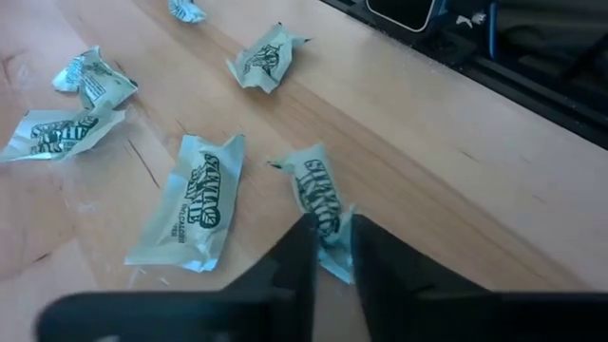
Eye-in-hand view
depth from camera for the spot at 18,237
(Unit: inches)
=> 4.6
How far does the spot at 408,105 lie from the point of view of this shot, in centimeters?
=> 14.8
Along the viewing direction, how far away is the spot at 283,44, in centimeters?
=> 17.1
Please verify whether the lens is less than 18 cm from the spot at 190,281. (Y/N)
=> Y
